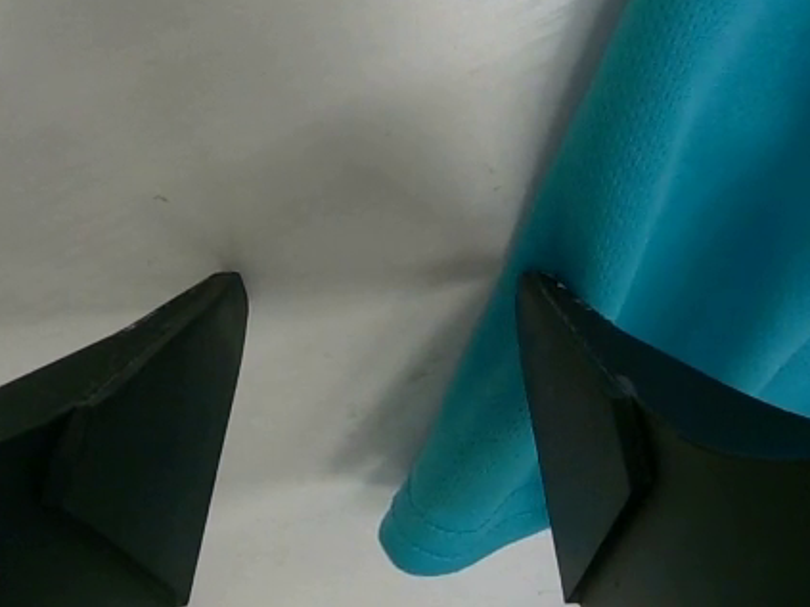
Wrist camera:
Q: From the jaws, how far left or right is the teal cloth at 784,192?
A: Maybe 8 centimetres right.
